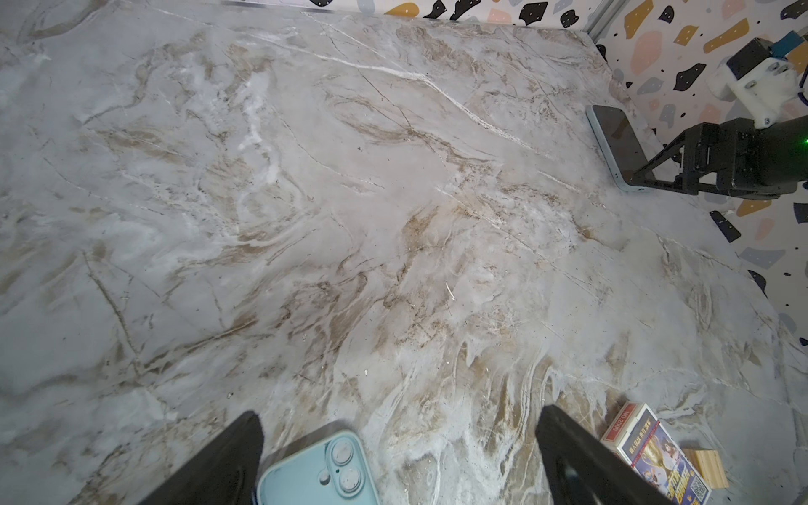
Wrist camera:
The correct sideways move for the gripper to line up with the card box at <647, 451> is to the right.
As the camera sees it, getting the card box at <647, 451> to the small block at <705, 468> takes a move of 73 mm right, 26 mm down and 17 mm forward.
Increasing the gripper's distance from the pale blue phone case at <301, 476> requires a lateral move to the right.
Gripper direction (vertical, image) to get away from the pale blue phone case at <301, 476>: up.
